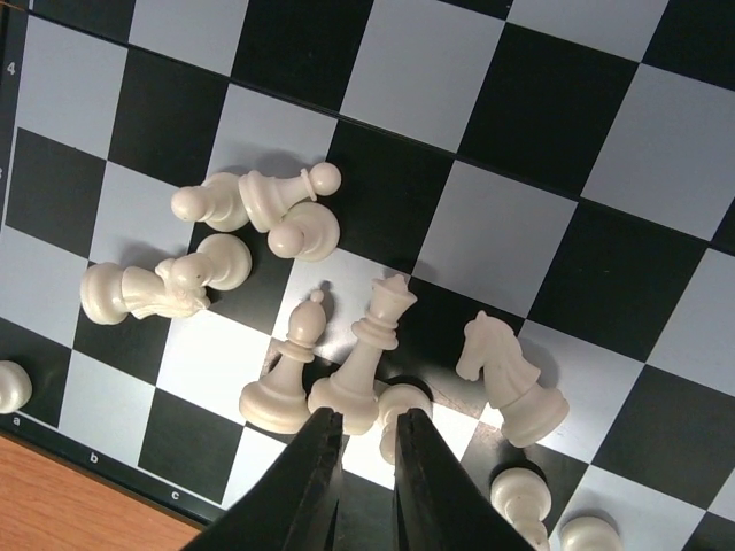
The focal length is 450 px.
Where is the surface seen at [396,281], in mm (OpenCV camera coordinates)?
(7, 2, 114)

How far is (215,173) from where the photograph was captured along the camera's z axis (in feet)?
0.409

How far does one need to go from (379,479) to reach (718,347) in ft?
0.315

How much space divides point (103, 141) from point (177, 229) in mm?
33

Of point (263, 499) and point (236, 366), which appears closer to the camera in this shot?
point (263, 499)

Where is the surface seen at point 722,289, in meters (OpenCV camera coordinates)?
(0.085, 0.004, 0.106)

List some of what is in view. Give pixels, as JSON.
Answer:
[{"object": "white pawn", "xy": [402, 404]}]

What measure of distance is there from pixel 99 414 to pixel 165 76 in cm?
11.0

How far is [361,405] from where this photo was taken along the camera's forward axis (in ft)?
0.377

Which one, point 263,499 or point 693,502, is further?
point 693,502

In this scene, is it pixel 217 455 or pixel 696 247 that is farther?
pixel 217 455

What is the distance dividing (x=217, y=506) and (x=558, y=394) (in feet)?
0.372

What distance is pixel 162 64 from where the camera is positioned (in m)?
0.122

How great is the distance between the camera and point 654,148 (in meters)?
0.103

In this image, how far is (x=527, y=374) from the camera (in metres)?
0.109

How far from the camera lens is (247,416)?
116mm

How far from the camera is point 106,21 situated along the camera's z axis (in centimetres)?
12.2

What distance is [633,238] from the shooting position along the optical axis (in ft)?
0.353
